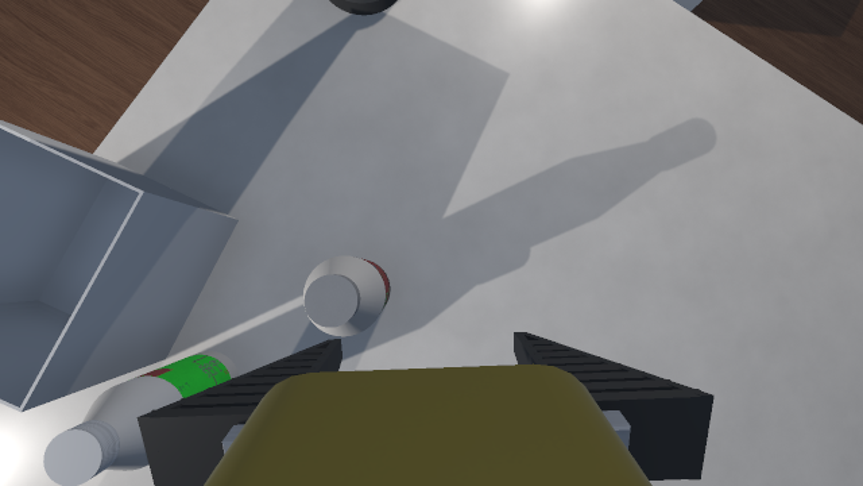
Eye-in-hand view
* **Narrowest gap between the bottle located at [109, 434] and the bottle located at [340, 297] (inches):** 4.2
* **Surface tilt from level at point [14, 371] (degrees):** 90
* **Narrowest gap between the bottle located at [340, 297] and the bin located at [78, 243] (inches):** 4.1
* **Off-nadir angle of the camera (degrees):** 6
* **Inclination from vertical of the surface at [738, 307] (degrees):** 90
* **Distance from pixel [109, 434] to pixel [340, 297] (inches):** 6.0
